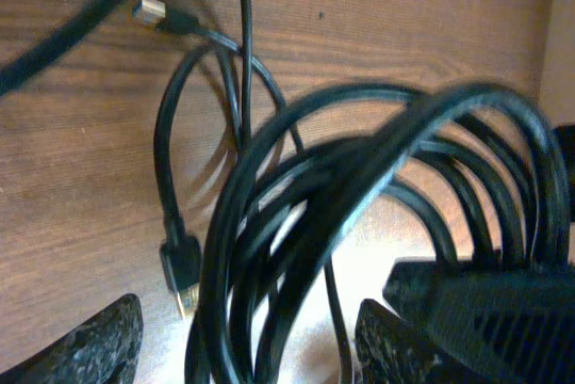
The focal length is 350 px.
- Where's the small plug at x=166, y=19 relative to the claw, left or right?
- Left
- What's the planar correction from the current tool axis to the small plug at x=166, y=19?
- Left 4.6 centimetres, up 7.4 centimetres
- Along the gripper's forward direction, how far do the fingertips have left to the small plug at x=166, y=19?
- ~12.9 centimetres
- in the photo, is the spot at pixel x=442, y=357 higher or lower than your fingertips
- Lower
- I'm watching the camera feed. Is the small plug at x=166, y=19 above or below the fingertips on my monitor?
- Above
